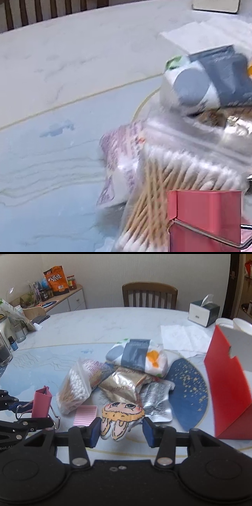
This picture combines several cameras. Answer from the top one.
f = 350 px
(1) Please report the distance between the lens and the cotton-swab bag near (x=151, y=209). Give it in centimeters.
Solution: approx. 20.3 cm
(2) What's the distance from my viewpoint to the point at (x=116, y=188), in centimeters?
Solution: approx. 22.8 cm
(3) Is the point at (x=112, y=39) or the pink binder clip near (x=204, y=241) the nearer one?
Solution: the pink binder clip near (x=204, y=241)
